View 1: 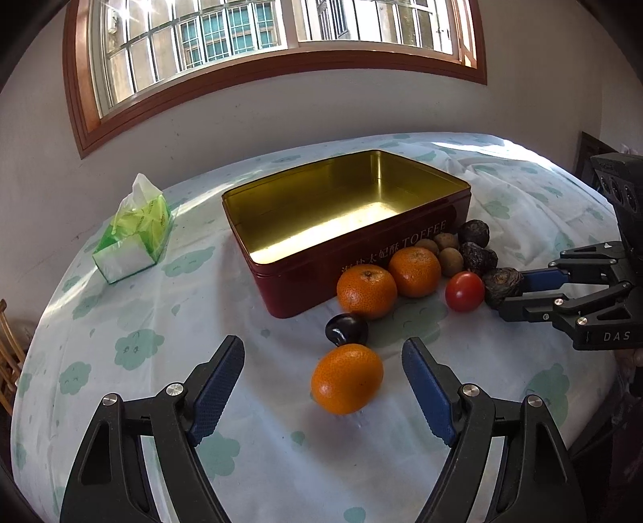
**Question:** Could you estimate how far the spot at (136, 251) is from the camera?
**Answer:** 24.4 centimeters

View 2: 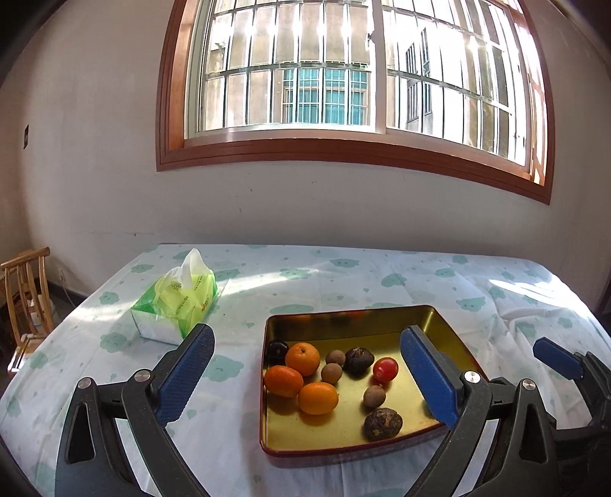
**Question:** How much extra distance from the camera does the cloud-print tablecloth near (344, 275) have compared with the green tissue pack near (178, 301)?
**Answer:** 19.2 centimeters

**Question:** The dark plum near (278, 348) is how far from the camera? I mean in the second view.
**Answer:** 27.0 centimeters

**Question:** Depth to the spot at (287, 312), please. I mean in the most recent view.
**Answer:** 36.8 centimeters

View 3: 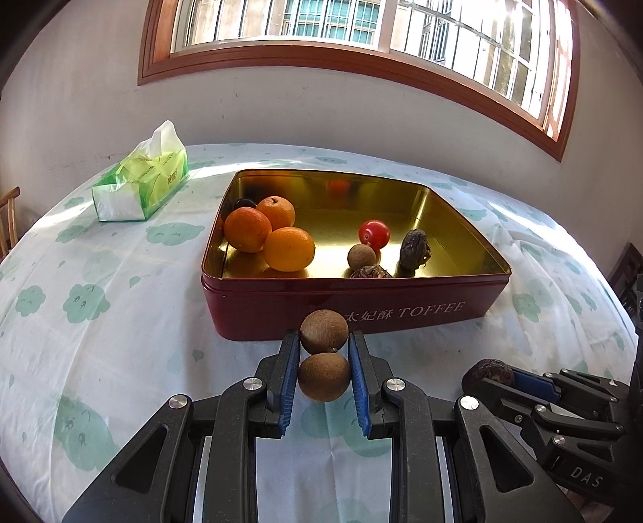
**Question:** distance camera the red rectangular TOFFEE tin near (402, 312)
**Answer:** 15.4 centimeters

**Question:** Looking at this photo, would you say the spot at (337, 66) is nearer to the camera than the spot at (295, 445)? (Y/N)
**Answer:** N

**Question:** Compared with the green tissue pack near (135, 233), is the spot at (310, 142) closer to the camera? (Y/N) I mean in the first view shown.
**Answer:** N

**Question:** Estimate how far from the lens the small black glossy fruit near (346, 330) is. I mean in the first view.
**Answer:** 14.8 centimeters

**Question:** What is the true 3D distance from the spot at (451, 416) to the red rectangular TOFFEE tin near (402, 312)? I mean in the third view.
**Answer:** 9.4 centimeters

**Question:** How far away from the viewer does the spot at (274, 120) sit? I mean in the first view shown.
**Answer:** 61.3 centimeters

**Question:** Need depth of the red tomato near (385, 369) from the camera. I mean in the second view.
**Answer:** 23.6 centimeters

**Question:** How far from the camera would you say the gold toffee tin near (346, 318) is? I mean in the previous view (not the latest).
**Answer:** 29.8 centimeters

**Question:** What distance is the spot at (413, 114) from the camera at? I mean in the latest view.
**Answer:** 56.0 centimeters

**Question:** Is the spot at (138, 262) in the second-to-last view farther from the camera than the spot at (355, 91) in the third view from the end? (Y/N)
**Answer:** N

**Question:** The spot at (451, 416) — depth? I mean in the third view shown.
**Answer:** 6.4 centimeters

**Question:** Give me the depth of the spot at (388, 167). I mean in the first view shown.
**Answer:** 33.1 centimeters

